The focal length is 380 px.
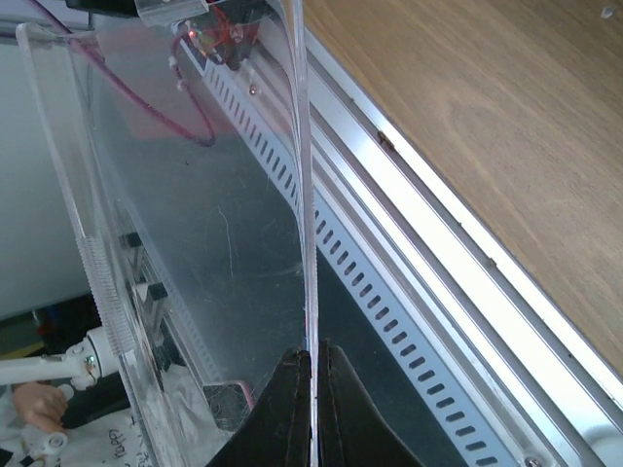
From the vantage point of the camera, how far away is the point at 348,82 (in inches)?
10.76

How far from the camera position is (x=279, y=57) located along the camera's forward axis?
0.310 metres

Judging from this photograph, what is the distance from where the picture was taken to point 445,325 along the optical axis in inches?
10.25

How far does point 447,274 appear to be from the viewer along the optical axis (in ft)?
0.824

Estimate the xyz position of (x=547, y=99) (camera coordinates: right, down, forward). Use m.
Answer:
(0.116, -0.067, 0.186)

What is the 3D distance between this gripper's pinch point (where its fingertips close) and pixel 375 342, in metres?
0.232

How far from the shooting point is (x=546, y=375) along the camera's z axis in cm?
21.8

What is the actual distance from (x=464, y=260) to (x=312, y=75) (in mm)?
179

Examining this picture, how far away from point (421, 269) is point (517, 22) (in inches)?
6.03

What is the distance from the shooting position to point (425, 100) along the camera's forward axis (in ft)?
0.764

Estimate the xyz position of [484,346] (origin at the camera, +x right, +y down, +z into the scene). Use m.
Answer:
(0.110, 0.072, 0.243)

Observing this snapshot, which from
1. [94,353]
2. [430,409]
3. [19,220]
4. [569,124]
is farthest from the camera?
[19,220]

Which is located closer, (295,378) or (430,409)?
(295,378)

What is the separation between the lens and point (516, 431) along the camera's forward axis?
9.41 inches

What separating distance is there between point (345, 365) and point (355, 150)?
225 mm

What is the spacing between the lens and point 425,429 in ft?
0.972

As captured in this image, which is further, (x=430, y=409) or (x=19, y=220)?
(x=19, y=220)

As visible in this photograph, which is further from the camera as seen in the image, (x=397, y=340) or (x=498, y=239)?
(x=397, y=340)

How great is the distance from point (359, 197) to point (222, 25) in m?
0.199

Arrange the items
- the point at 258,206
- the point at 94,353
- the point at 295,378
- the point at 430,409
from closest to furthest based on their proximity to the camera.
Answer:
the point at 295,378 < the point at 430,409 < the point at 258,206 < the point at 94,353

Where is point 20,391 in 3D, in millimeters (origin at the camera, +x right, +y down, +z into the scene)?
(-623, 334, 804)

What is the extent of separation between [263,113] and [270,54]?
0.048m

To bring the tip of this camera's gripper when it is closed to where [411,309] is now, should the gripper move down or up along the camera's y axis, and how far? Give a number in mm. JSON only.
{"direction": "down", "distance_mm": 22}

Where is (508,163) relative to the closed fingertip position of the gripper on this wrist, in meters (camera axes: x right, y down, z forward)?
(0.106, -0.072, 0.111)

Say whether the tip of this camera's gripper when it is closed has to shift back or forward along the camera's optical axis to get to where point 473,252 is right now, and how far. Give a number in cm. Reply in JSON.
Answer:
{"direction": "forward", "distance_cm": 13.8}

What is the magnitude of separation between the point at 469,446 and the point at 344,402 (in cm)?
26.1

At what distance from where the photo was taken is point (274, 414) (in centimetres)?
6.0
